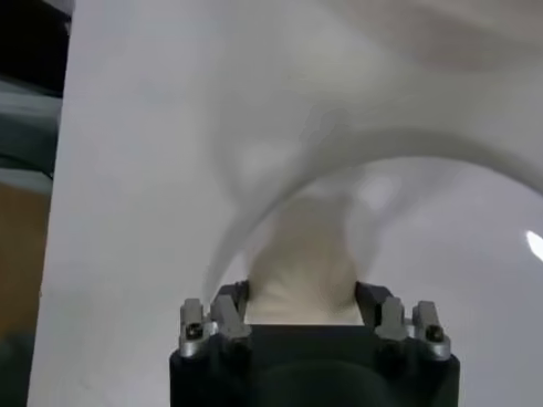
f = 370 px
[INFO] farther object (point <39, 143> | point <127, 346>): point <39, 143>
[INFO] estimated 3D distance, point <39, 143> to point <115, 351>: 28.5 in
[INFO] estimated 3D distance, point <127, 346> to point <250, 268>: 4.8 in
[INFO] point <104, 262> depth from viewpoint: 11.5 in
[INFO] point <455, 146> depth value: 11.1 in
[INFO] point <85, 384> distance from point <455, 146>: 13.6 in
